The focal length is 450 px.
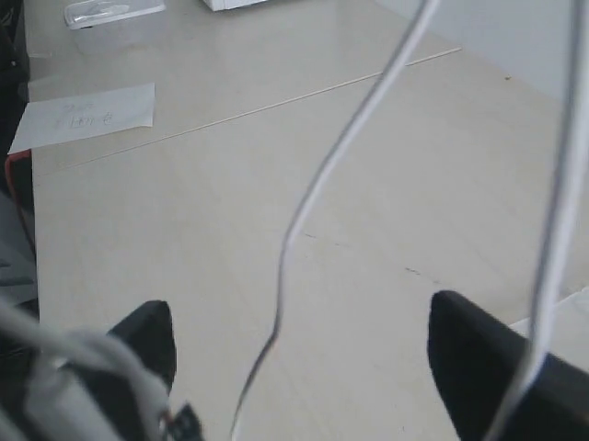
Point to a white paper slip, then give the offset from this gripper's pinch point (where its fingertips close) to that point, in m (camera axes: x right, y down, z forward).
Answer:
(88, 115), offset (-0.318, -0.169, 0.588)

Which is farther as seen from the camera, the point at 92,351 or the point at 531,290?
the point at 531,290

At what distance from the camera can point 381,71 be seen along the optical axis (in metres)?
0.727

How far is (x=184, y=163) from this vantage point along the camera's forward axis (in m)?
0.598

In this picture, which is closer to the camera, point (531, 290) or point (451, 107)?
point (531, 290)

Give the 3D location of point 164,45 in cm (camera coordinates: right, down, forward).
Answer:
(-24.4, -29.8, 86.4)

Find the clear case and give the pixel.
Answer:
(111, 12)

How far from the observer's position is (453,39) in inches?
30.49

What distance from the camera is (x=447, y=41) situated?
0.780 m

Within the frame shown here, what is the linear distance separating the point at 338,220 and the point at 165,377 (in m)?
0.400

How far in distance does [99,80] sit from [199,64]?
17.1 cm

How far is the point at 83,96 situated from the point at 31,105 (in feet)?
0.271

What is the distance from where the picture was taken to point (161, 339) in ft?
0.359

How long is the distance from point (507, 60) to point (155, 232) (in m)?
0.565

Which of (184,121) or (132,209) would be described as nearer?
(132,209)

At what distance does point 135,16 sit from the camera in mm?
853

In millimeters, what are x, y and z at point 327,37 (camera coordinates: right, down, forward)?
(63, -304, 837)

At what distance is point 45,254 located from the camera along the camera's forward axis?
49.9cm

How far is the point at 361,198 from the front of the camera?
524 mm
